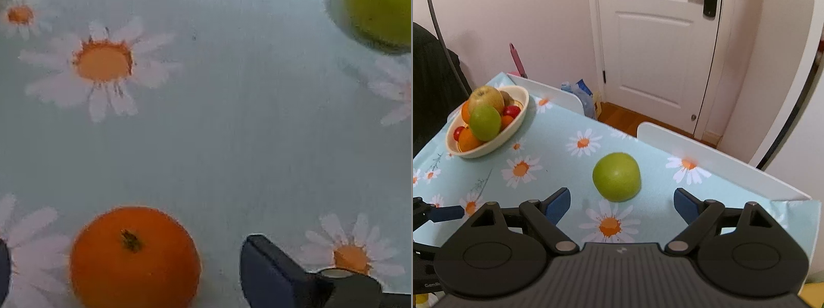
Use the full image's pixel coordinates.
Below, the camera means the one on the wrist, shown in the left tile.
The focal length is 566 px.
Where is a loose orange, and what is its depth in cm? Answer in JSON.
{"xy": [136, 267], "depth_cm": 15.4}
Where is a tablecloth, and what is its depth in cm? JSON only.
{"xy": [173, 127], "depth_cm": 22.2}
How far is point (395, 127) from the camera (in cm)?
22.4
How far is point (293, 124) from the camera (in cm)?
22.4
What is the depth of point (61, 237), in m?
0.19
